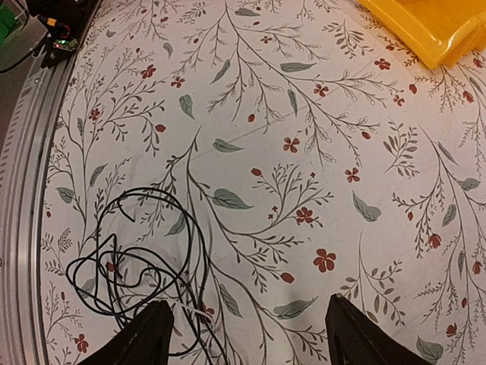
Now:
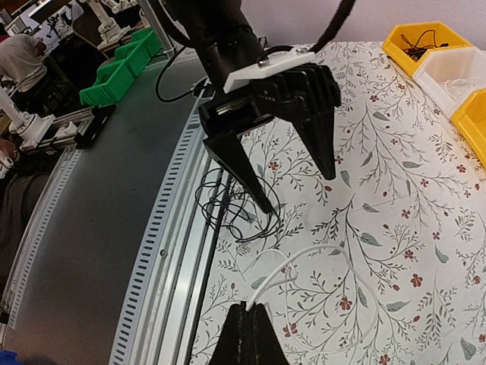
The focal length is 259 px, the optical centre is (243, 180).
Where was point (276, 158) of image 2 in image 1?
[99, 103]
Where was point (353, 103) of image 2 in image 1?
[208, 5]
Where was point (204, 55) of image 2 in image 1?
moved
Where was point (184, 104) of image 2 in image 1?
[23, 70]
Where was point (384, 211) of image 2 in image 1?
[252, 145]
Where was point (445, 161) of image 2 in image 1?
[354, 56]
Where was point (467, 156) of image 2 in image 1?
[389, 47]
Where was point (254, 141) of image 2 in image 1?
[78, 88]
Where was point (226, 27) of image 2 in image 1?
moved
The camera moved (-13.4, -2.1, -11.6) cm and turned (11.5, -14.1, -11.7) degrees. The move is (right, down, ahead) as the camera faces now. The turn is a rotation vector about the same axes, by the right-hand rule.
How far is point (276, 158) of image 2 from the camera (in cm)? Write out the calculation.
In image 1: (99, 103)
Lens distortion: too large to triangulate
Depth by eye ≈ 41.7 cm
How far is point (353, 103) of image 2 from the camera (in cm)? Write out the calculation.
In image 1: (208, 5)
Lens distortion: too large to triangulate
Depth by eye ≈ 43.8 cm
